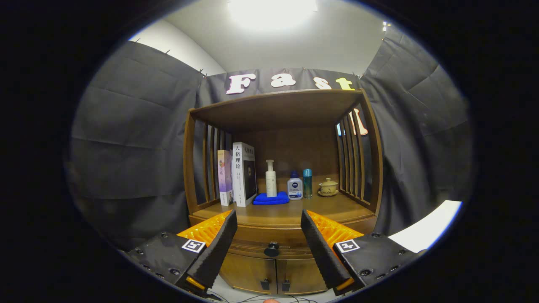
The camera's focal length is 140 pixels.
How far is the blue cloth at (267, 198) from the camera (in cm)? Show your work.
Actual span ≈ 12.3 cm
Endpoints: (254, 199), (287, 197)
Span in the image = √((287 − 254)² + (199 − 197)²) = 33 px
Distance from the camera = focal length × actual span / span in the image = 140 × 12.3 / 33 = 52.2 cm
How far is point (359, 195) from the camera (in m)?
0.382
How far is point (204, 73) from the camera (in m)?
1.288
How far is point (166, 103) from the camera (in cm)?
77.9
